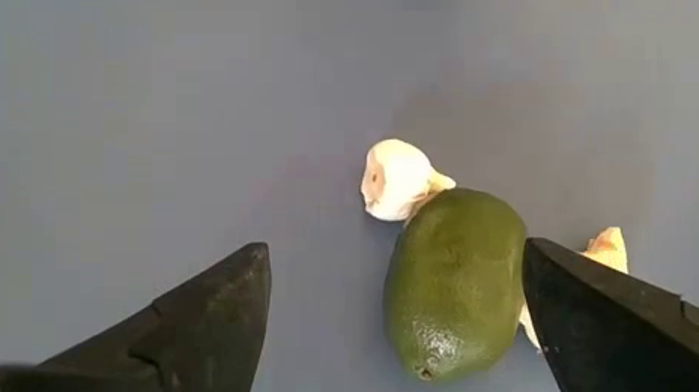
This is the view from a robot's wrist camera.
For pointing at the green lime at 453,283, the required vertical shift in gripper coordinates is down.
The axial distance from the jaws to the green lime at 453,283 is 4.0 cm.
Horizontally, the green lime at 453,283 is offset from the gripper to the right.
